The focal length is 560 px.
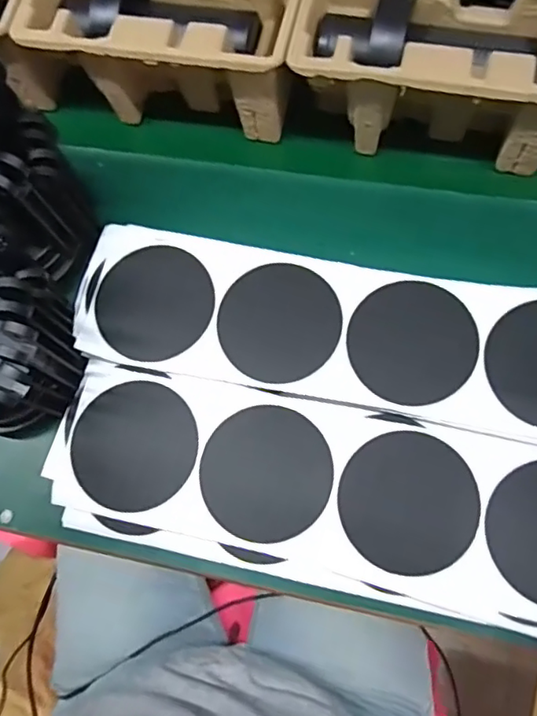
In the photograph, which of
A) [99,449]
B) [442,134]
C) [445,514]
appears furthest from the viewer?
[442,134]

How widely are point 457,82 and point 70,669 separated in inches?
24.86

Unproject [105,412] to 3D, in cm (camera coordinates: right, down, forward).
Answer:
(-12.4, 4.2, 42.9)

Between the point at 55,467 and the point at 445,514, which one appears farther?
the point at 55,467

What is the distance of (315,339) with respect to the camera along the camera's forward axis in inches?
16.78

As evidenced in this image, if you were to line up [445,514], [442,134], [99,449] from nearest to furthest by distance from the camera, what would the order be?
1. [445,514]
2. [99,449]
3. [442,134]

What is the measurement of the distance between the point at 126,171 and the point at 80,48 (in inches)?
4.17

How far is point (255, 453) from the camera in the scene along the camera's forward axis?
0.404 metres

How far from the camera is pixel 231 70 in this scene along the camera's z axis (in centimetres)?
43.7

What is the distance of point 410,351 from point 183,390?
0.578 feet

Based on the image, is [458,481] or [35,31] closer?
[458,481]

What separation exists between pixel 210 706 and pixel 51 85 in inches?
21.74

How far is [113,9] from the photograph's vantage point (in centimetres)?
45.8

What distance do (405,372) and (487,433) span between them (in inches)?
3.04

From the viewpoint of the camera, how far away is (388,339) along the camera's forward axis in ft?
1.383

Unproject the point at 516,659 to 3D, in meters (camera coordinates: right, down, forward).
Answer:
(0.437, 0.531, 0.980)

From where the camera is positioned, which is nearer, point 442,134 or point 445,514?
point 445,514

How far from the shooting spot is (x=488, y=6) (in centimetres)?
44.6

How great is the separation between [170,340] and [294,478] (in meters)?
0.144

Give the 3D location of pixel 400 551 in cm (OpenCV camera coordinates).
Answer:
(9.0, 13.1, 37.9)

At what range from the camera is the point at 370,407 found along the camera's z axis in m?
0.417

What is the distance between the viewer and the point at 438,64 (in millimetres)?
405

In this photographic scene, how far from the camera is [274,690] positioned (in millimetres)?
434
